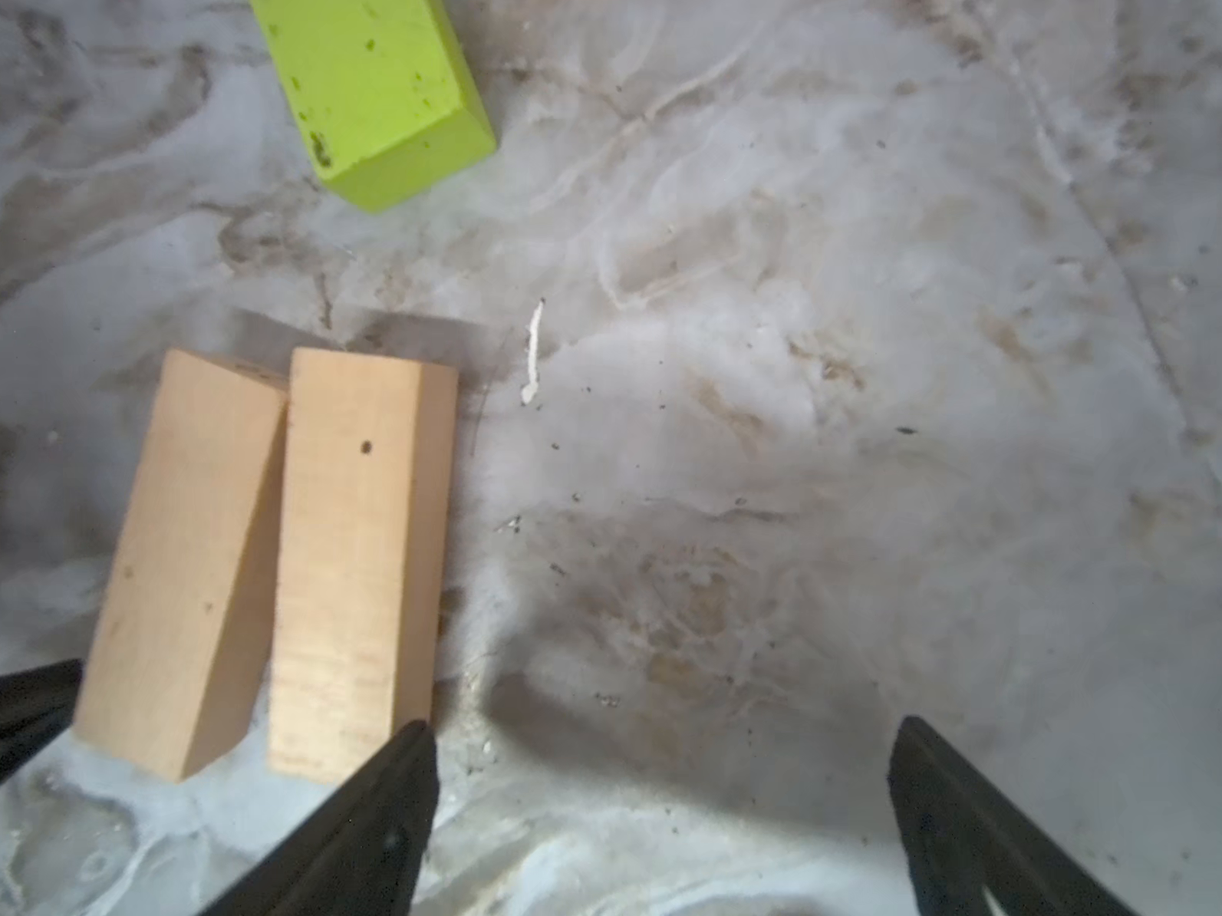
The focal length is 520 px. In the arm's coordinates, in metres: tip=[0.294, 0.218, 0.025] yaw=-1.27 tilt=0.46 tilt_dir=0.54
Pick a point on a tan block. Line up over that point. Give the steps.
Tan block: at (172, 675)
Going straight down, the gripper lands at: (665, 717)
Gap right in the image ≈ -0.093 m
Gap up in the image ≈ 0.011 m
Image right, in the arm's axes = (cos(yaw), sin(yaw)) = (cos(-1.27), sin(-1.27)) = (0.296, -0.955)
Image up, in the arm's axes = (-sin(yaw), cos(yaw)) = (0.955, 0.296)
Move = gap right × image right + gap up × image up = -0.093 × (0.296, -0.955) + 0.011 × (0.955, 0.296) = (-0.017, 0.092) m
Target = tip + move = (0.294, 0.218) + (-0.017, 0.092) = (0.277, 0.310) m
Distance to move = √((-0.017)² + 0.092²) = 0.094 m
Lined up already (within 0.02 m)? 0.094 ≥ 0.02, so no
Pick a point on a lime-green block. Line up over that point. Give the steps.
Lime-green block: at (367, 55)
Going straight down, the gripper lands at: (665, 717)
Gap right in the image ≈ -0.049 m
Gap up in the image ≈ 0.115 m
Image right, in the arm's axes = (cos(yaw), sin(yaw)) = (cos(-1.27), sin(-1.27)) = (0.296, -0.955)
Image up, in the arm's axes = (-sin(yaw), cos(yaw)) = (0.955, 0.296)
Move = gap right × image right + gap up × image up = -0.049 × (0.296, -0.955) + 0.115 × (0.955, 0.296) = (0.095, 0.081) m
Target = tip + move = (0.294, 0.218) + (0.095, 0.081) = (0.389, 0.299) m
Distance to move = √(0.095² + 0.081²) = 0.125 m
Lined up already (within 0.02 m)? 0.125 ≥ 0.02, so no
